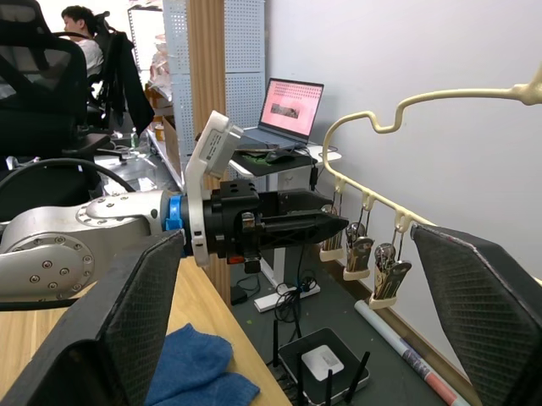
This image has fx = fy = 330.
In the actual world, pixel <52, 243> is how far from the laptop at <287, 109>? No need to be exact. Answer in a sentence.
The Euclidean distance from pixel <52, 243> to the laptop at <287, 109> measures 1303 mm.

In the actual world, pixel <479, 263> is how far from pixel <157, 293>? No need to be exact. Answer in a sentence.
The Euclidean distance from pixel <479, 263> to pixel <157, 293> measures 76 mm.

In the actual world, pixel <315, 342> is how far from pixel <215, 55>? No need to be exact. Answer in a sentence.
The Euclidean distance from pixel <315, 342> to pixel <215, 55> measures 989 mm.

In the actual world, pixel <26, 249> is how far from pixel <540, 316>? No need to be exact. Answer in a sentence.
The Euclidean distance from pixel <26, 249> to pixel <540, 316> measures 258 mm.

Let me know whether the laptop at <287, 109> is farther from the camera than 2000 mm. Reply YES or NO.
NO

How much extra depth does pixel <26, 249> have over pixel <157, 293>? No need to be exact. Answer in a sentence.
Relative to the camera, pixel <26, 249> is deeper than pixel <157, 293> by 129 mm.

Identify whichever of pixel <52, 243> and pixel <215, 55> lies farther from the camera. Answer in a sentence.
Of the pair pixel <52, 243> and pixel <215, 55>, the one farther out is pixel <215, 55>.

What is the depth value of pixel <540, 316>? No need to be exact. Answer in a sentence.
Measured from the camera, pixel <540, 316> is 59 mm away.

